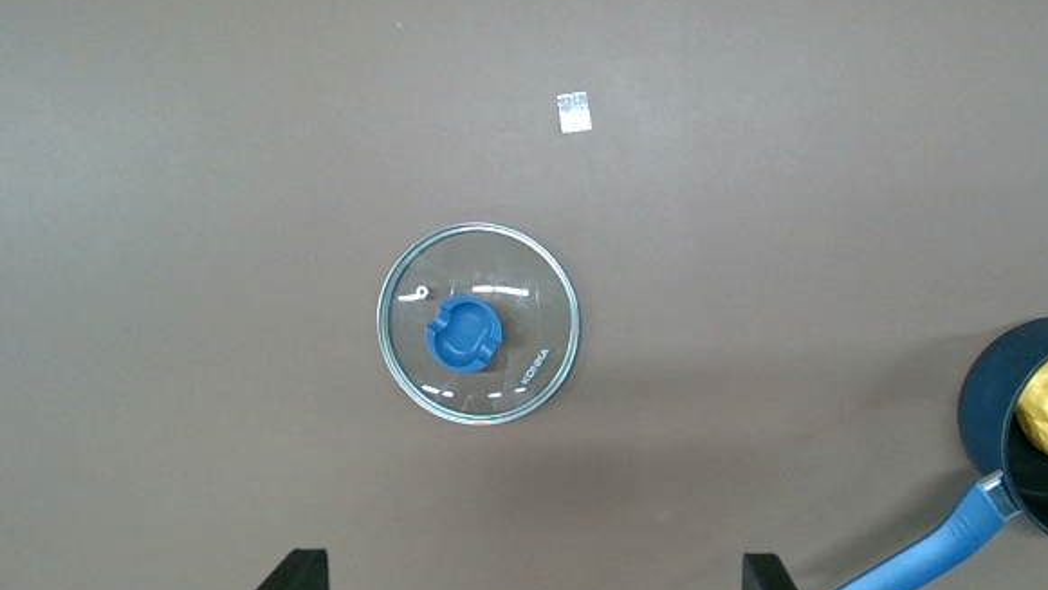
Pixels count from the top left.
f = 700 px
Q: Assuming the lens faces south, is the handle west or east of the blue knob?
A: west
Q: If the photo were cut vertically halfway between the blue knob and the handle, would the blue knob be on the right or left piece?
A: left
